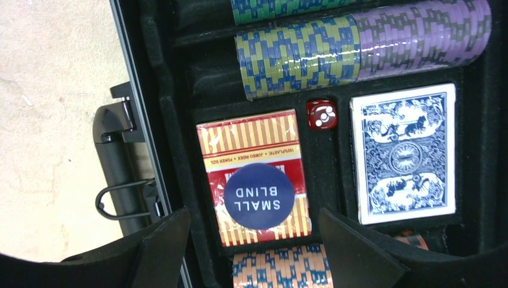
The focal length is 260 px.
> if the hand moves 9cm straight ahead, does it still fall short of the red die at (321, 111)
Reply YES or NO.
NO
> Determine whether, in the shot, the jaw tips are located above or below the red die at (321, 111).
below
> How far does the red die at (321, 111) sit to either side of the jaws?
right 0.044m
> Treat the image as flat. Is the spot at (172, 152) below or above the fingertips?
above
